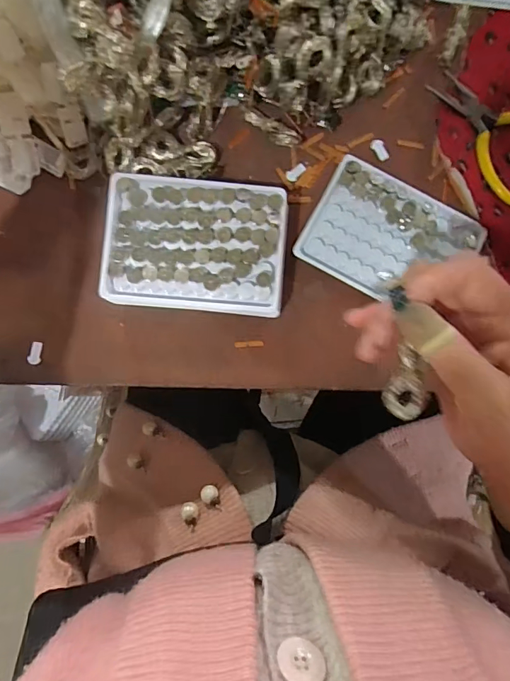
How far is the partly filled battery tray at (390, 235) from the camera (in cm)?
35.2
